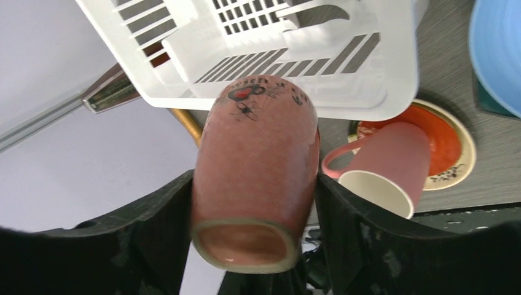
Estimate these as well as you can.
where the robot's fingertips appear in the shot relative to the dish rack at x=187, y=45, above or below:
Below
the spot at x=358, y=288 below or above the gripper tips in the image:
Below
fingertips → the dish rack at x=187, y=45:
0.325 meters
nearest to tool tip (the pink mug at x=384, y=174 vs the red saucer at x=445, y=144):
The pink mug
